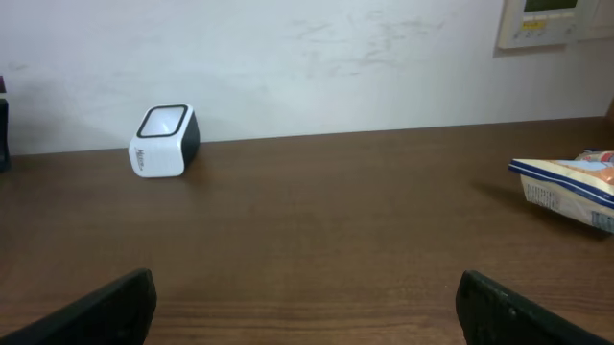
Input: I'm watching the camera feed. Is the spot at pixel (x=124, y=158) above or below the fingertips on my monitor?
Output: above
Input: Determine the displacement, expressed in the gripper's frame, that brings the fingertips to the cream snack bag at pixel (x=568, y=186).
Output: 27.4 centimeters to the right, then 7.7 centimeters down, then 21.6 centimeters forward
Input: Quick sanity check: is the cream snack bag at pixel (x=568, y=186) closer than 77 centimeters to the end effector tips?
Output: yes
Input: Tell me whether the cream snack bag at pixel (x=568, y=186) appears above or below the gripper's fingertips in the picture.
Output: above
